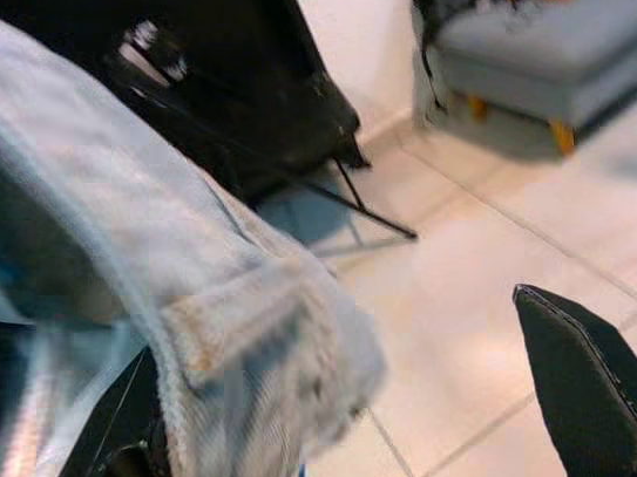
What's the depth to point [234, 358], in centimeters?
7.4
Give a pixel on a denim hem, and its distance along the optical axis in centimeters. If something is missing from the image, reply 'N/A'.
[243, 321], 8.1 cm
